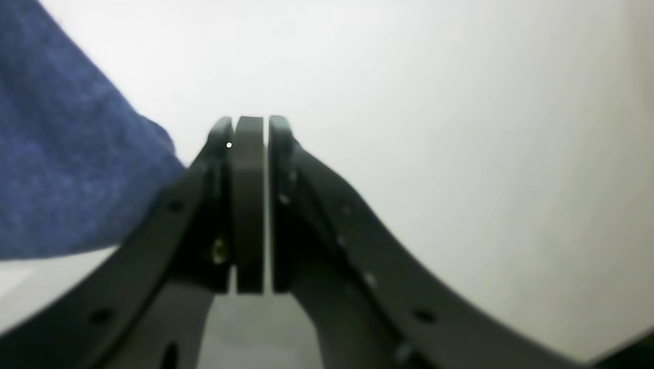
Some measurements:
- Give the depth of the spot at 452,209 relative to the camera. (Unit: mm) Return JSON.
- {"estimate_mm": 171}
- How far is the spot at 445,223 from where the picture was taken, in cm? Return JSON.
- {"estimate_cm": 17.1}
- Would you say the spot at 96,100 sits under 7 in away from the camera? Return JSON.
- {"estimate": true}
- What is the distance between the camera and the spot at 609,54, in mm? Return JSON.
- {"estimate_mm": 187}
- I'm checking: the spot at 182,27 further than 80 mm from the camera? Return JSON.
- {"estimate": true}
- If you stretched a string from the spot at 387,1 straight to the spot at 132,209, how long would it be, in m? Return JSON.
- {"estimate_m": 0.110}
